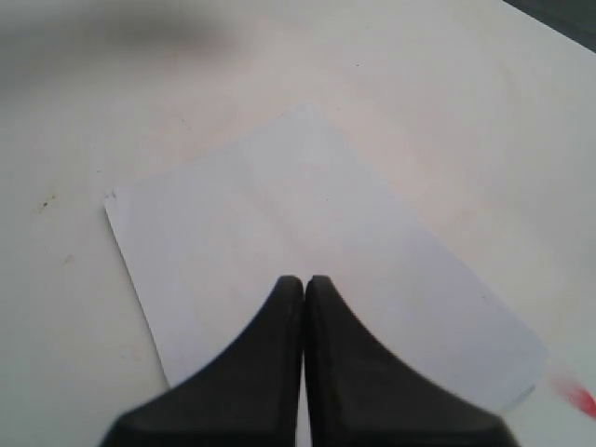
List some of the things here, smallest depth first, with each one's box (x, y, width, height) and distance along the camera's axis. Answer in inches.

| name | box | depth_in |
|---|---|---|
| red object | [551, 377, 45, 43] | 11.6 |
| white paper sheet | [105, 105, 441, 306] | 14.9 |

